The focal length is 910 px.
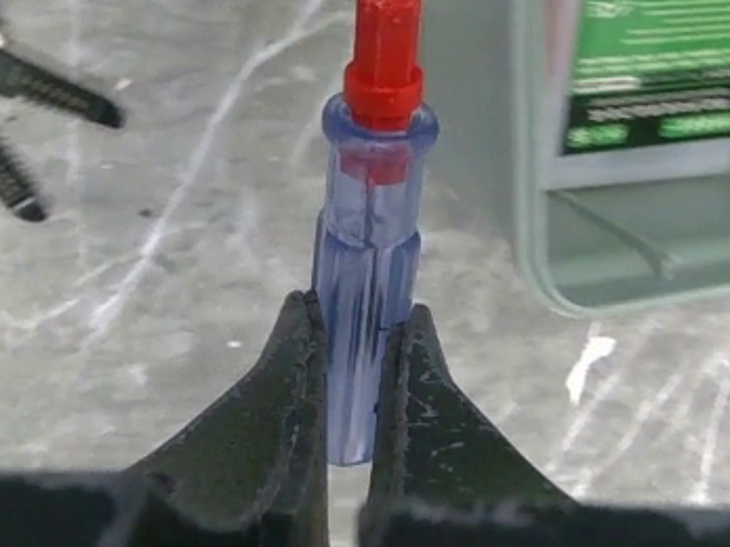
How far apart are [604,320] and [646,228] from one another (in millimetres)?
114

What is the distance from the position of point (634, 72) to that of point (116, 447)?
0.715 ft

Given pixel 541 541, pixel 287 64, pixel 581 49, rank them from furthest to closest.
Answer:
1. pixel 287 64
2. pixel 581 49
3. pixel 541 541

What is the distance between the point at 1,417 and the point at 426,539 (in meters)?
0.307

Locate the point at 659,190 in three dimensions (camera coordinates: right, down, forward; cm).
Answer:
(9.9, -2.8, 29.7)

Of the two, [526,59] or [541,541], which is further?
[526,59]

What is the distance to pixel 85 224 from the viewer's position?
0.300 meters

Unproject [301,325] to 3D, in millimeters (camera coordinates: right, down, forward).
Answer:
(-8, 7, 124)

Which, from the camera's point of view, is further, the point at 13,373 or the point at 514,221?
the point at 13,373

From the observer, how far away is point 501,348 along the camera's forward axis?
1.204 ft

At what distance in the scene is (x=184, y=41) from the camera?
0.952 feet

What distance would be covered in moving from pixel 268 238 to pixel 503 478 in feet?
0.808

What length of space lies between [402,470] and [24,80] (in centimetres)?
23.1

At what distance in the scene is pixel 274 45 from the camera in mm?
300

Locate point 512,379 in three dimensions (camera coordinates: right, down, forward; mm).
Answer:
(61, 43, 374)

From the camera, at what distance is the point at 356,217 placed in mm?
123

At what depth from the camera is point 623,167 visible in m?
0.298

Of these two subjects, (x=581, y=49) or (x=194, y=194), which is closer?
(x=581, y=49)

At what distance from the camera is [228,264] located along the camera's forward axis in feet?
1.048

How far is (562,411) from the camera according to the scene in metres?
0.388

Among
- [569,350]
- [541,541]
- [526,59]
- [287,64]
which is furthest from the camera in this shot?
[569,350]

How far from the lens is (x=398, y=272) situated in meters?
0.129

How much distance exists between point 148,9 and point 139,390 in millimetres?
130
